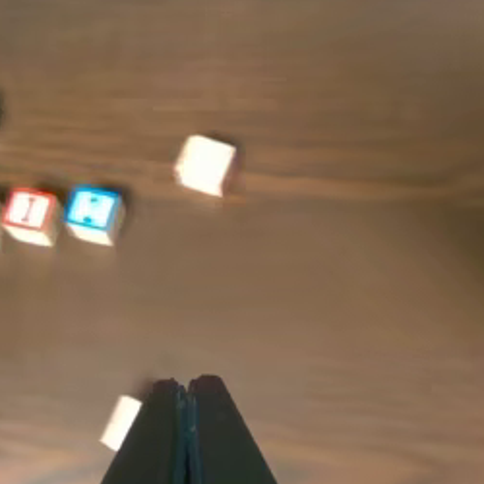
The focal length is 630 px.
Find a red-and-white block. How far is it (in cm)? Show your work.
Position in the image: (31, 215)
Endpoints: (6, 211), (58, 221)
Apparent size = √((58 − 6)² + (221 − 211)²) = 53 px
Actual size ≈ 3.7 cm
Depth = focal length × actual size / apparent size = 630 × 3.7 / 53 = 44.0 cm
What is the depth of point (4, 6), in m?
0.560
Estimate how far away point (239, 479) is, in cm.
6.3
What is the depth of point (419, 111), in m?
0.482
